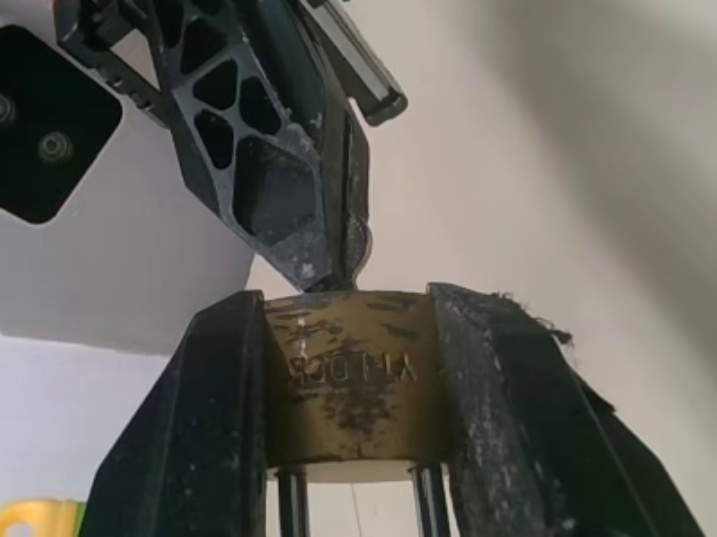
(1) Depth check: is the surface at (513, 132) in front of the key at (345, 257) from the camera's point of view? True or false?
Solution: false
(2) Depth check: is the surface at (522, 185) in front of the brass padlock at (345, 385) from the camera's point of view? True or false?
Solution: false
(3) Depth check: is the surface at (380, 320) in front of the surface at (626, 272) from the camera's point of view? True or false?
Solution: true
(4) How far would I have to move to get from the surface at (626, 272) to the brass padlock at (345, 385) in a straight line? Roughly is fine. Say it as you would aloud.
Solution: fourteen centimetres
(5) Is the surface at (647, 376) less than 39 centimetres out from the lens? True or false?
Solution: true
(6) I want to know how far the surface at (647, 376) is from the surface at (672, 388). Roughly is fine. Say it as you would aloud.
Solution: one centimetre
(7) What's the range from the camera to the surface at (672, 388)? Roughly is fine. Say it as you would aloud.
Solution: nineteen centimetres
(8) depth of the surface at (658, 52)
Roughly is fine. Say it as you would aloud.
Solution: twenty-one centimetres
